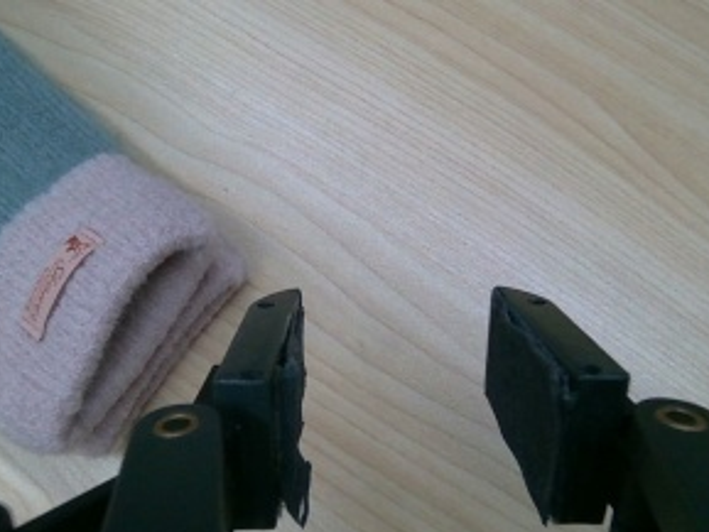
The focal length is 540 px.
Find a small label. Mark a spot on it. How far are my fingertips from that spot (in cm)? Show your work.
Where the fingertips would meet: at (394, 325), depth ≈ 11.2 cm
Small label: at (84, 241), depth ≈ 14.4 cm
Forward = object depth − fingertip depth = 14.4 − 11.2 = 3.2 cm
Right of the fingertips ≈ -8.1 cm
Down from the fingertips ≈ -2.1 cm
Straight-line distance = √(forward² + right² + down²) = √(3.2² + (-8.1)² + (-2.1)²) = 9.0 cm
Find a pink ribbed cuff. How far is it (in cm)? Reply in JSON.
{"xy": [60, 386], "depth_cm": 13.4}
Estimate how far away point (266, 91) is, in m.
0.205
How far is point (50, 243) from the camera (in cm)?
14.6
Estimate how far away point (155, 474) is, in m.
0.059
